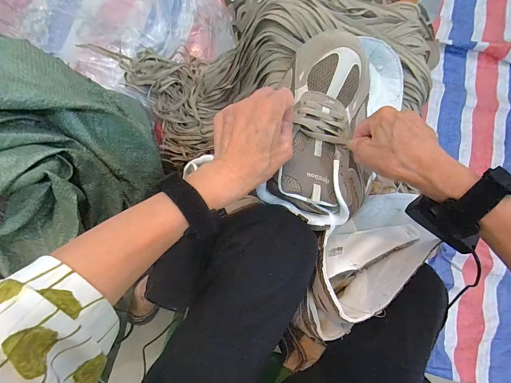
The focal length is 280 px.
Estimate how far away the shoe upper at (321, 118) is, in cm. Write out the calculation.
Endpoints: (353, 34), (308, 224)
Actual size ≈ 24.8 cm
Apparent size = √((353 - 308)² + (224 - 34)²) = 195 px
Depth = focal length × actual size / apparent size = 280 × 24.8 / 195 = 35.6 cm
